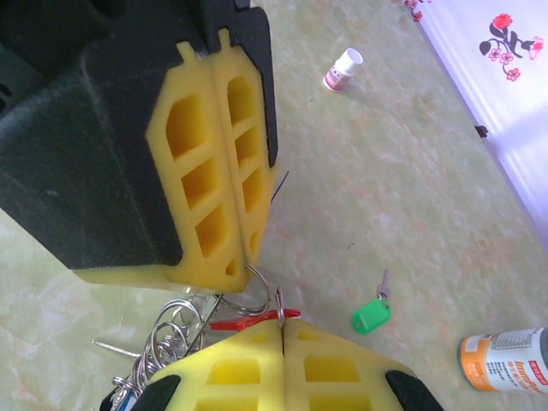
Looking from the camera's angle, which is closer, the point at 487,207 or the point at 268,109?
the point at 268,109

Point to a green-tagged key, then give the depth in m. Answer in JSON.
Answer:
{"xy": [371, 314], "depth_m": 0.315}

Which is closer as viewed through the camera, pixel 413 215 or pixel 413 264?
pixel 413 264

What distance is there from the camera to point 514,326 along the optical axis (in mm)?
402

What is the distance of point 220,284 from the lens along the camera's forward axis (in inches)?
3.12

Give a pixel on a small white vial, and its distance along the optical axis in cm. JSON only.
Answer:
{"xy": [342, 68], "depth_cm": 41.6}

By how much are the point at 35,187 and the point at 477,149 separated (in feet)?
2.056

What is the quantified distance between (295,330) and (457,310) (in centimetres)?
36.2

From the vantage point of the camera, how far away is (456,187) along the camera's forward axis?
1.566 feet

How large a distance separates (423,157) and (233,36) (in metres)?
0.459

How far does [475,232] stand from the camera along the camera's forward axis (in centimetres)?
45.0

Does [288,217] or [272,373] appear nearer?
[272,373]

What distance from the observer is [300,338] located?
8.0 centimetres

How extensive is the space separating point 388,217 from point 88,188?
371 mm

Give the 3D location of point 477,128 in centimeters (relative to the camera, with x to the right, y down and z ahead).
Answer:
(36.8, -14.1, 60.5)

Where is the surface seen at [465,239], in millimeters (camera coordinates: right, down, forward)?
(247, 43, 433)

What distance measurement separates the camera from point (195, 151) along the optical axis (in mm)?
64

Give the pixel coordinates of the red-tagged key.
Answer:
(248, 323)

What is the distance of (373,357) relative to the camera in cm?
6.9

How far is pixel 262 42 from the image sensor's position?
80 mm
